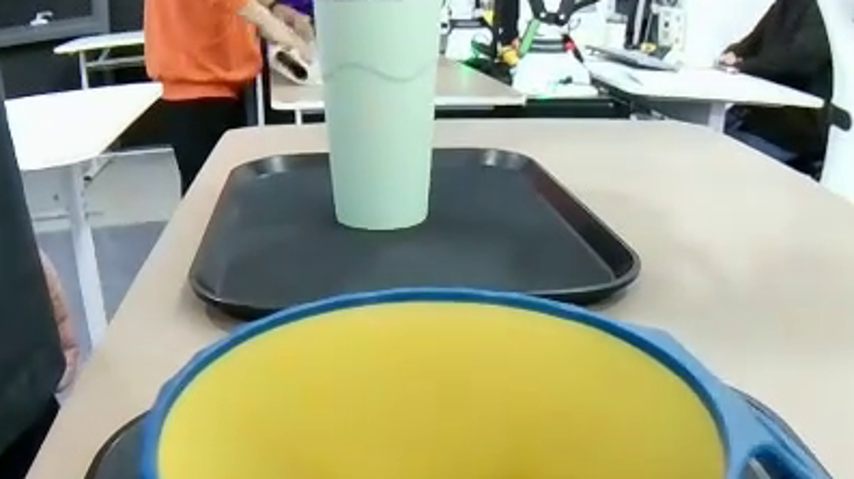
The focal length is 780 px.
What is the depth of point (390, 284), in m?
0.433
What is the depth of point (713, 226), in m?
0.557
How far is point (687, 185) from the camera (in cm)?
66.2
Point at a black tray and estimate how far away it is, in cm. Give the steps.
Pixel: (506, 230)
Edges: (203, 239), (601, 222)
Span in the image = √((601 − 203)² + (239 − 222)²) = 398 px
Real span ≈ 25.9 cm
Distance = focal length × real span ÷ span in the image = 780 × 25.9 ÷ 398 = 50.8 cm
